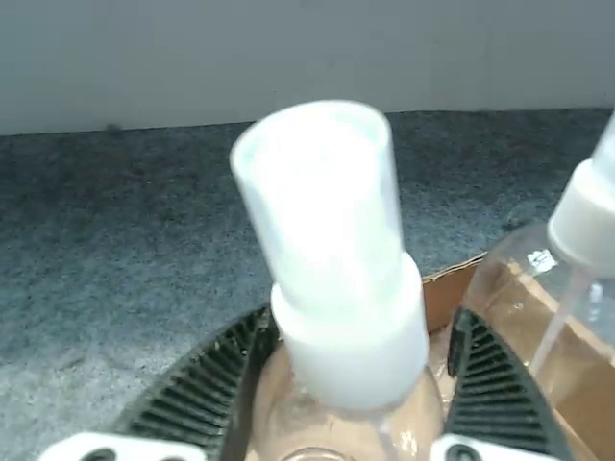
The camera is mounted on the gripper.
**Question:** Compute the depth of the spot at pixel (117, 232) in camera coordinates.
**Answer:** I'd estimate 23.6 centimetres.

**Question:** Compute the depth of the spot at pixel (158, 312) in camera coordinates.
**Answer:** I'd estimate 20.5 centimetres.

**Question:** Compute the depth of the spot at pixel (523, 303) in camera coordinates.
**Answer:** I'd estimate 11.7 centimetres.

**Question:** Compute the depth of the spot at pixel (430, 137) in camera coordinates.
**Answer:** I'd estimate 31.1 centimetres.

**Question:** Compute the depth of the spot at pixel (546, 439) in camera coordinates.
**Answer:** I'd estimate 7.7 centimetres.

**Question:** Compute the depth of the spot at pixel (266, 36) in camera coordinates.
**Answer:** I'd estimate 27.3 centimetres.

